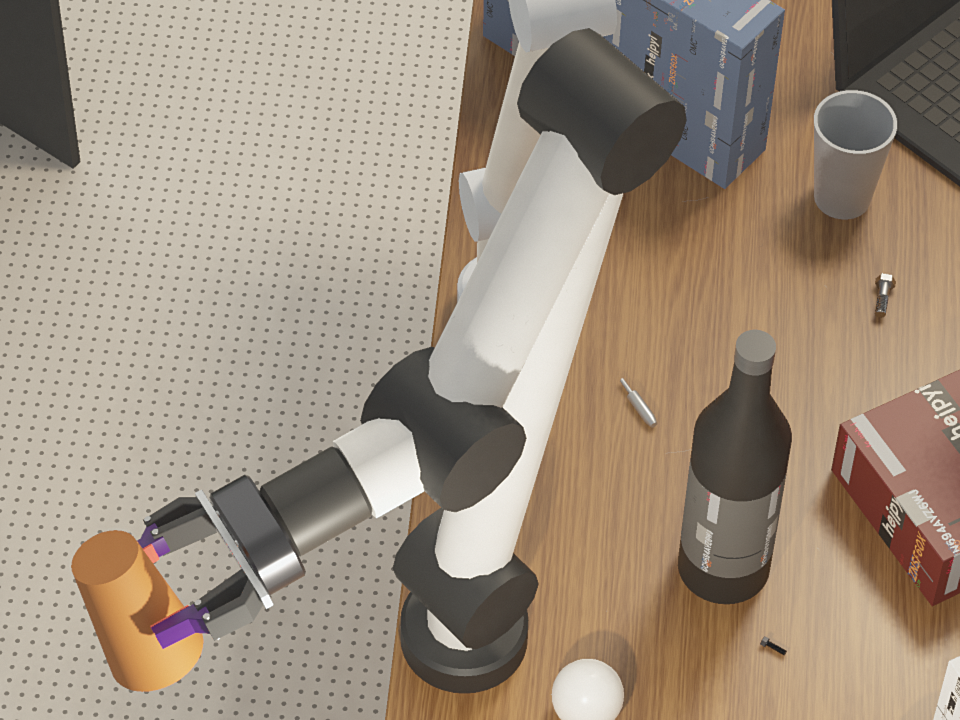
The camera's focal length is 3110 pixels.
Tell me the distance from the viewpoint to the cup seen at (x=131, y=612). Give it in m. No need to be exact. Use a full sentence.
The cup seen at (x=131, y=612) lies at roughly 2.1 m from the camera.
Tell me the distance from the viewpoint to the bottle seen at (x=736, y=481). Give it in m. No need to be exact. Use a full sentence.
The bottle seen at (x=736, y=481) lies at roughly 2.4 m from the camera.
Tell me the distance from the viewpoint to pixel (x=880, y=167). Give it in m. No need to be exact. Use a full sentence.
Pixel (x=880, y=167) lies at roughly 2.7 m from the camera.
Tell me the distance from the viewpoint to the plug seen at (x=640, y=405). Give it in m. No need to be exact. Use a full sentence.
The plug seen at (x=640, y=405) lies at roughly 2.6 m from the camera.
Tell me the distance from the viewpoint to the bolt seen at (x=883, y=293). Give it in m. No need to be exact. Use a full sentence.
The bolt seen at (x=883, y=293) lies at roughly 2.7 m from the camera.
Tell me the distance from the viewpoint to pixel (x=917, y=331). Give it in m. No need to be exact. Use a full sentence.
Pixel (x=917, y=331) lies at roughly 2.7 m from the camera.
